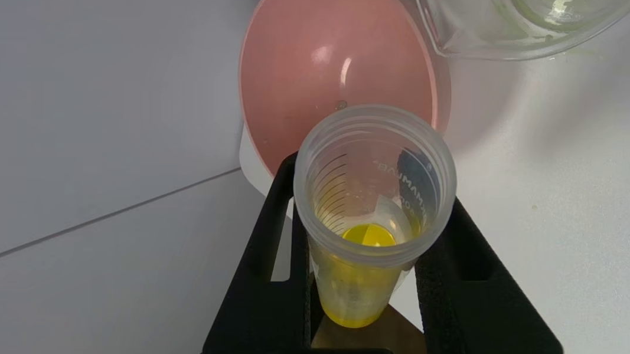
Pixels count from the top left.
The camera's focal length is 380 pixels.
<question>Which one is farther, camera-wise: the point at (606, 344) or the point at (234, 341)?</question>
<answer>point at (606, 344)</answer>
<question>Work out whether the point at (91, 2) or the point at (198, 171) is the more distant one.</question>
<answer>point at (198, 171)</answer>
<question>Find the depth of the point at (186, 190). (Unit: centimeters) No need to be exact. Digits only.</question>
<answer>40</answer>
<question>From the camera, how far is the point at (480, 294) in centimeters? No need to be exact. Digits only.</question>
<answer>7</answer>
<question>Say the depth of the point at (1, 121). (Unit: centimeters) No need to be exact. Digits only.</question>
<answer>23</answer>
